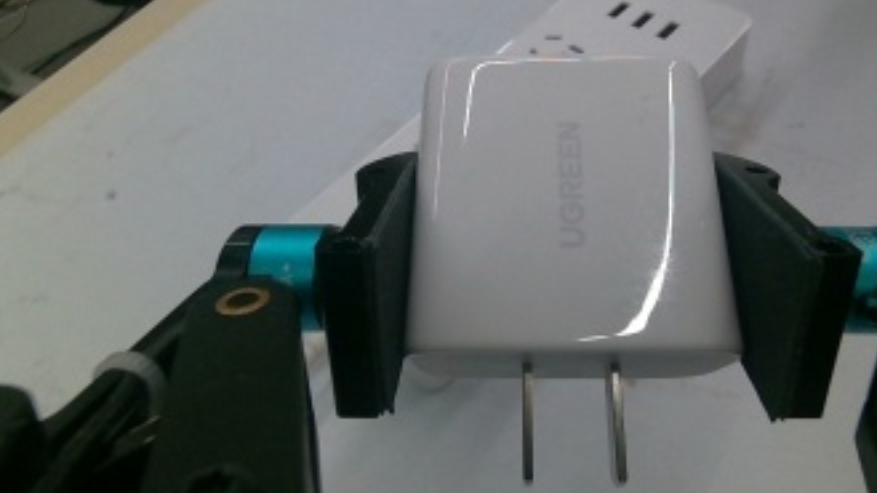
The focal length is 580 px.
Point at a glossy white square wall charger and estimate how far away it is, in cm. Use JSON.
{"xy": [569, 265], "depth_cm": 9.1}
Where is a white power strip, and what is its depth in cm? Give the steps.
Position in the image: (627, 17)
Endpoints: (551, 9), (742, 57)
Size in the image = sqrt((742 - 551)^2 + (57 - 9)^2) = 197 px
Physical size: about 9.4 cm
Distance = focal length * physical size / size in the image = 580 * 9.4 / 197 = 27.7 cm
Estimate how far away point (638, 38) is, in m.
0.267
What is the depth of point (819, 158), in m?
0.249
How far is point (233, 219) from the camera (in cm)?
27.6
